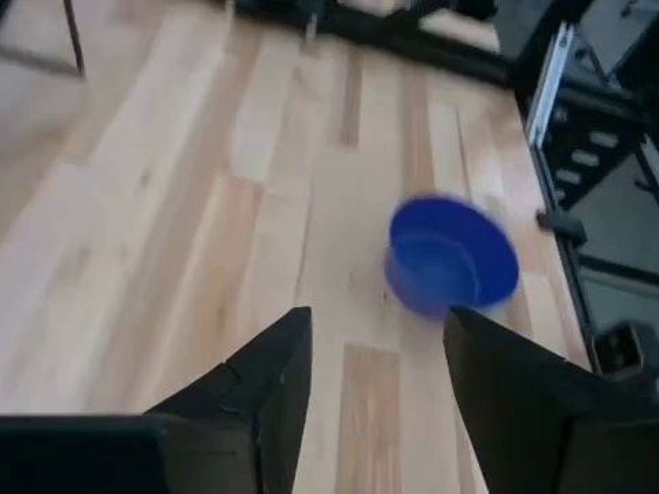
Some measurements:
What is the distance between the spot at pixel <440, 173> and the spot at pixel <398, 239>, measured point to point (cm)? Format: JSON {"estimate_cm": 13.2}
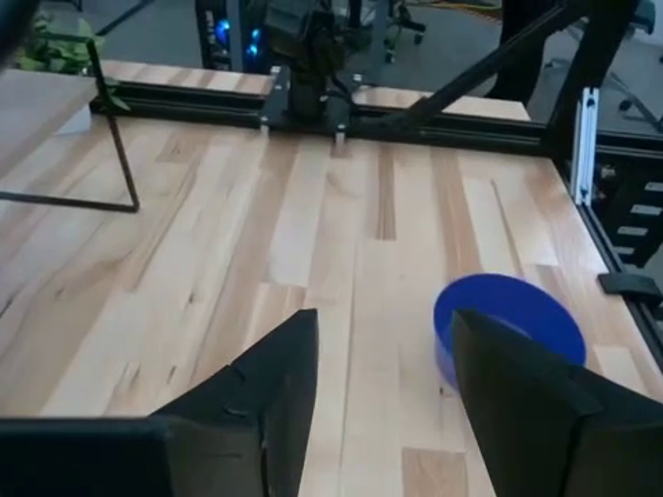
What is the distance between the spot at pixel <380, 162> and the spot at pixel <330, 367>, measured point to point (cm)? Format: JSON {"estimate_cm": 33.9}
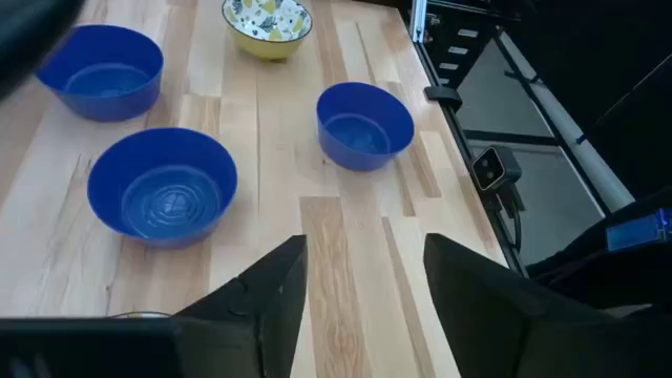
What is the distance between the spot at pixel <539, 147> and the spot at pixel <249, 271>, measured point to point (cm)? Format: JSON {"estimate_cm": 238.6}
